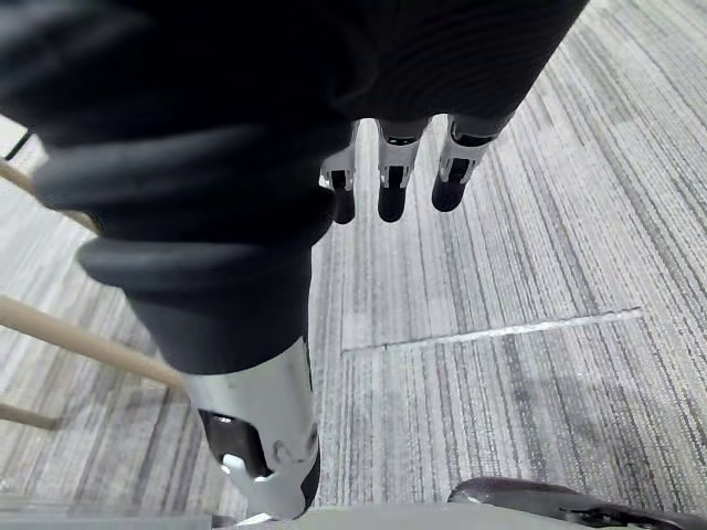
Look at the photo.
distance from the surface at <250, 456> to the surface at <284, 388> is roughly 20 mm
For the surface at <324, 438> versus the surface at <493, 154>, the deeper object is the surface at <493, 154>.
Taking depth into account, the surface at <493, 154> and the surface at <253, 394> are 514 mm apart.
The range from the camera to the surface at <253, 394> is 67 mm.
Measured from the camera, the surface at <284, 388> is 69 mm away.
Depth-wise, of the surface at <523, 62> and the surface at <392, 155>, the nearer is the surface at <523, 62>.
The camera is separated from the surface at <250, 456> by 75 mm.
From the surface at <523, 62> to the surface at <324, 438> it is 384 mm.
